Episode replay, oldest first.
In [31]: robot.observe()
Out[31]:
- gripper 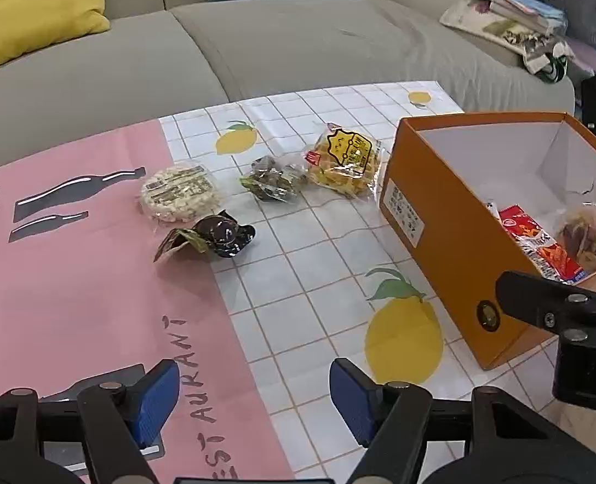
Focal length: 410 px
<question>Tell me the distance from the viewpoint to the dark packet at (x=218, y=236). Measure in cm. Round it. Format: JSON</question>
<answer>{"estimate_cm": 36}</answer>
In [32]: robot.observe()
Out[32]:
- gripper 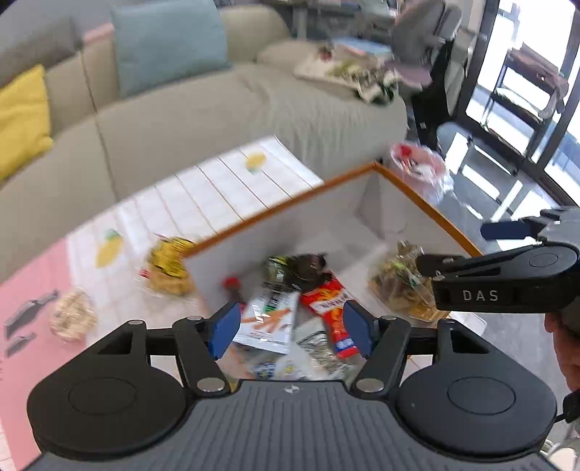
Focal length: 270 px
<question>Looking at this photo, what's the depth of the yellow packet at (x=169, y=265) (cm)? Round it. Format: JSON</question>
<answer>{"estimate_cm": 33}</answer>
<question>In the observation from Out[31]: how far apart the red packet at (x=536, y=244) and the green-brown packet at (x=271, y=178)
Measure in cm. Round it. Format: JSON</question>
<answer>{"estimate_cm": 29}</answer>
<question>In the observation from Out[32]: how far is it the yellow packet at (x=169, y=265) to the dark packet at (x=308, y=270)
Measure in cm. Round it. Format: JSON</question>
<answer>{"estimate_cm": 19}</answer>
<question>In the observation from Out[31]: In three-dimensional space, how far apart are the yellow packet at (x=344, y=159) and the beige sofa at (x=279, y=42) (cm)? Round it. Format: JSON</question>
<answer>{"estimate_cm": 44}</answer>
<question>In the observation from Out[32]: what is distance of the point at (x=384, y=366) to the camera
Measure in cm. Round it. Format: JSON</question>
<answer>{"estimate_cm": 7}</answer>
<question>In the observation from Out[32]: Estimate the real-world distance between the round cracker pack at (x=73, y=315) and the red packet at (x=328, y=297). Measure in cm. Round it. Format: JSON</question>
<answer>{"estimate_cm": 36}</answer>
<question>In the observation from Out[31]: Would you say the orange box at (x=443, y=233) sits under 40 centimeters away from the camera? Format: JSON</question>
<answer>{"estimate": true}</answer>
